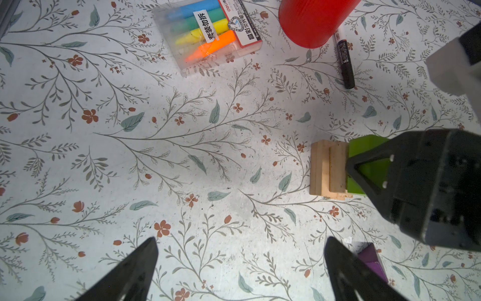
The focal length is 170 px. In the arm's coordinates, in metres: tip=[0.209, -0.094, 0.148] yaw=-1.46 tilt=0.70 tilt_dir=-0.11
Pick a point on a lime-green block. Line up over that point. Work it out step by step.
Lime-green block: at (374, 169)
Where the gripper would land: (220, 214)
Error right in the image ≈ 0.148 m
Error up in the image ≈ 0.047 m
Image right, in the arm's axes = (cos(yaw), sin(yaw)) = (cos(-1.46), sin(-1.46)) = (0.111, -0.994)
Image up, in the arm's axes = (-sin(yaw), cos(yaw)) = (0.994, 0.111)
Move = error right × image right + error up × image up = 0.148 × (0.111, -0.994) + 0.047 × (0.994, 0.111) = (0.063, -0.142) m
Target = tip + move = (0.209, -0.094) + (0.063, -0.142) = (0.272, -0.236) m
Distance to move = √(0.063² + (-0.142)²) = 0.155 m
Lined up before the move (within 0.02 m)? 0.155 ≥ 0.02, so no
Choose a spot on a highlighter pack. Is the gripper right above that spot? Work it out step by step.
Highlighter pack: at (208, 29)
Where the gripper would land: (220, 214)
Error right in the image ≈ -0.024 m
Error up in the image ≈ 0.246 m
Image right, in the arm's axes = (cos(yaw), sin(yaw)) = (cos(-1.46), sin(-1.46)) = (0.111, -0.994)
Image up, in the arm's axes = (-sin(yaw), cos(yaw)) = (0.994, 0.111)
Move = error right × image right + error up × image up = -0.024 × (0.111, -0.994) + 0.246 × (0.994, 0.111) = (0.242, 0.051) m
Target = tip + move = (0.209, -0.094) + (0.242, 0.051) = (0.451, -0.043) m
Distance to move = √(0.242² + 0.051²) = 0.247 m
Lined up (within 0.02 m)? 0.247 ≥ 0.02, so no
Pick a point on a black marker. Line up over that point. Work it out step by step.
Black marker: at (343, 51)
Where the gripper would land: (220, 214)
Error right in the image ≈ 0.213 m
Error up in the image ≈ 0.252 m
Image right, in the arm's axes = (cos(yaw), sin(yaw)) = (cos(-1.46), sin(-1.46)) = (0.111, -0.994)
Image up, in the arm's axes = (-sin(yaw), cos(yaw)) = (0.994, 0.111)
Move = error right × image right + error up × image up = 0.213 × (0.111, -0.994) + 0.252 × (0.994, 0.111) = (0.274, -0.184) m
Target = tip + move = (0.209, -0.094) + (0.274, -0.184) = (0.483, -0.278) m
Distance to move = √(0.274² + (-0.184)²) = 0.330 m
Lined up before the move (within 0.02 m)? 0.330 ≥ 0.02, so no
